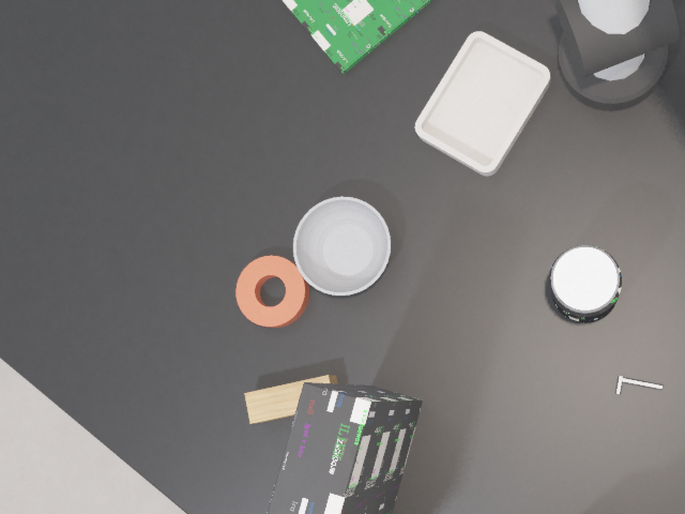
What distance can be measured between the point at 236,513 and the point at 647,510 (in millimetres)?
398

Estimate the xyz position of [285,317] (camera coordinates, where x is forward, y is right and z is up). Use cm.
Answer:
(112.0, -5.6, -6.0)

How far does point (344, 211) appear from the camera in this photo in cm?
112.6

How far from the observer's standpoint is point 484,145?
1116 mm

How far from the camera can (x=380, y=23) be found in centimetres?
114.7

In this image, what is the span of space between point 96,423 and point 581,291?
51.8 centimetres

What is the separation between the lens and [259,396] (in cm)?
110.0

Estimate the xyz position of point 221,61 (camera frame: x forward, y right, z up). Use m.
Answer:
(1.188, -0.127, 0.204)

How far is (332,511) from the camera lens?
2.722ft

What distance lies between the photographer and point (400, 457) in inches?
41.49

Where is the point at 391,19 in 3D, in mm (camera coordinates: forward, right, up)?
(1145, 49, 240)

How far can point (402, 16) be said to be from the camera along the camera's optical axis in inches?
44.99

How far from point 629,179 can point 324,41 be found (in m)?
0.338

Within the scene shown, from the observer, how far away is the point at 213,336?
115.3 centimetres

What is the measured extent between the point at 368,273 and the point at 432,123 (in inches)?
6.44

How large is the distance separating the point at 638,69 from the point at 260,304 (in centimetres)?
43.1

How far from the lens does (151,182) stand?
1.188 metres

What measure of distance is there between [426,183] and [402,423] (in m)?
0.252
